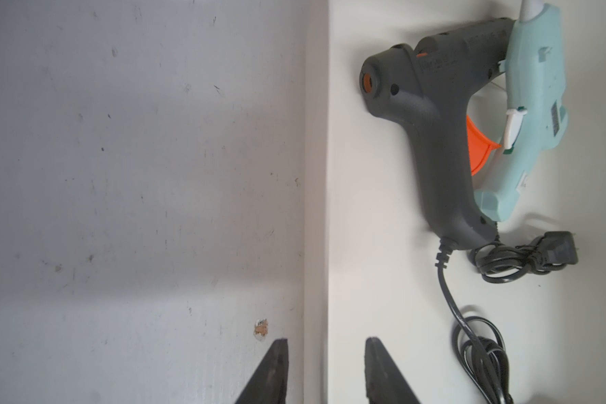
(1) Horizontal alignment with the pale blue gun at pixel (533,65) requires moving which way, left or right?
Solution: Right
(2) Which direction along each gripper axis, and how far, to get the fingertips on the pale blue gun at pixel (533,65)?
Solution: 152 millimetres right, 98 millimetres up and 113 millimetres forward
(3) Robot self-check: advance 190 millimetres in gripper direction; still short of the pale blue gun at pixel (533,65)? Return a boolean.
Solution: False
